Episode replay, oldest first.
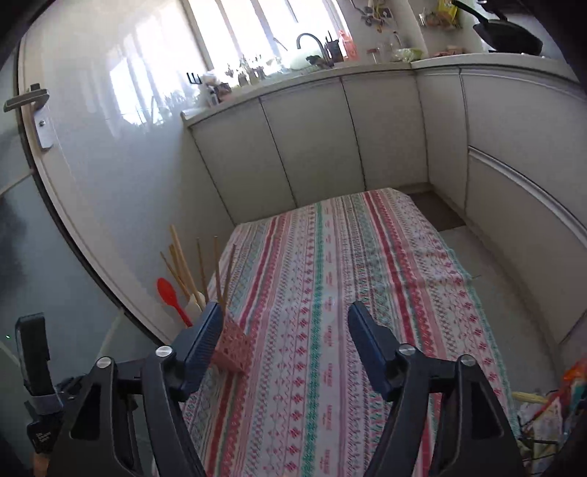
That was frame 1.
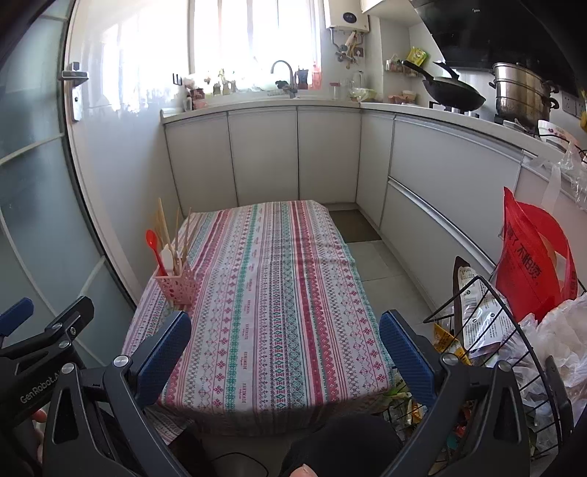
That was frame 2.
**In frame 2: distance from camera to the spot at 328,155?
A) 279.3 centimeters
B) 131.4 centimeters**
B) 131.4 centimeters

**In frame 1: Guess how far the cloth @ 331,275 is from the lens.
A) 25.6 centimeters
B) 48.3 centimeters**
B) 48.3 centimeters

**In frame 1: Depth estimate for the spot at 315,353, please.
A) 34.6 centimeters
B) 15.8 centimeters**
A) 34.6 centimeters

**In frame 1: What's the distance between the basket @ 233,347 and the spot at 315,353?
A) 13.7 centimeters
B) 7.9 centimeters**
A) 13.7 centimeters

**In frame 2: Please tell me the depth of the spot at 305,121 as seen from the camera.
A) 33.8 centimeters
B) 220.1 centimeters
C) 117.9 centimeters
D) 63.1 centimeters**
C) 117.9 centimeters

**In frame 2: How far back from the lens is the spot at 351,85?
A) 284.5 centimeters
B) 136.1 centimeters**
B) 136.1 centimeters

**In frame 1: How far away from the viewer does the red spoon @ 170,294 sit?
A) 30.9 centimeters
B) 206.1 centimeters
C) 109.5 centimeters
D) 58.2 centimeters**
A) 30.9 centimeters

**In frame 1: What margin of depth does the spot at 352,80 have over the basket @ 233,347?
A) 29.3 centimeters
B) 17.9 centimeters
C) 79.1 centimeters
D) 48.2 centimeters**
D) 48.2 centimeters

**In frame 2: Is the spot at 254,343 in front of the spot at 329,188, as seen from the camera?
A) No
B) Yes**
B) Yes

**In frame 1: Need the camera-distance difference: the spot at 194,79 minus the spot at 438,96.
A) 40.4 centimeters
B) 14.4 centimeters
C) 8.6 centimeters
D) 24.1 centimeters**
A) 40.4 centimeters

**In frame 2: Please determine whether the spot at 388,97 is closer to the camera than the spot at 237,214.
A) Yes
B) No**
B) No

